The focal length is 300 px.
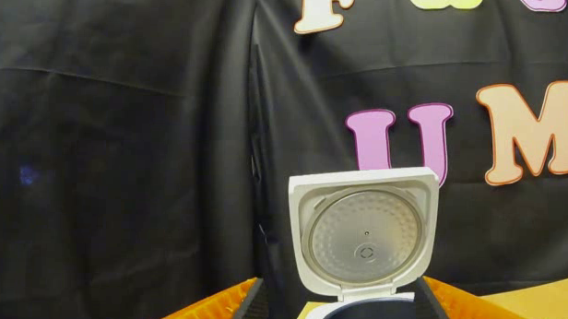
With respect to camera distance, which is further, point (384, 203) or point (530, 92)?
point (530, 92)

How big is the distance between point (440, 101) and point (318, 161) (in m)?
0.406

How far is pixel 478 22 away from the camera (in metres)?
0.616

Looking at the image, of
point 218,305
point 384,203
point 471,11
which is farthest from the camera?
point 471,11

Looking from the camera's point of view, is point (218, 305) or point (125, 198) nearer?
point (218, 305)

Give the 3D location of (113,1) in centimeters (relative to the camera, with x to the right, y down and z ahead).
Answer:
(-34.1, -32.3, 41.1)

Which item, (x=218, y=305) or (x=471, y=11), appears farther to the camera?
(x=471, y=11)

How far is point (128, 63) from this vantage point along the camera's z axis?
0.477 m

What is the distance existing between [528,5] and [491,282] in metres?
0.957

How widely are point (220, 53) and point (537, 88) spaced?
0.906 m

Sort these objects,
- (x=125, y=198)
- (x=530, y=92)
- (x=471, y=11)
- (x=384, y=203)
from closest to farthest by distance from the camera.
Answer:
1. (x=384, y=203)
2. (x=125, y=198)
3. (x=530, y=92)
4. (x=471, y=11)

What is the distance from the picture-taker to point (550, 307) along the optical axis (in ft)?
1.191

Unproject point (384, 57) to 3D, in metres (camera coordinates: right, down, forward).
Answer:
(0.283, -0.338, 0.770)

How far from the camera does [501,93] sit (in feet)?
1.938

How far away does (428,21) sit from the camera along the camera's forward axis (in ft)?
2.273

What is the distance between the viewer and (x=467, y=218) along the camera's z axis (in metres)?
0.661

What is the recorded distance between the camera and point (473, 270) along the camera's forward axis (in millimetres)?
654

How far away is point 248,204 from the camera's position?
0.823 m

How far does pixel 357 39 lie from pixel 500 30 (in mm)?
437

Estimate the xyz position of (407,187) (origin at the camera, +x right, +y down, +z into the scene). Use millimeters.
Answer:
(181, 49, 407)

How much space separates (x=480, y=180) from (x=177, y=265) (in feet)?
2.521

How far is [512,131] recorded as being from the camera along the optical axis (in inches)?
22.92

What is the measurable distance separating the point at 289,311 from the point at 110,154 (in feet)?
2.566
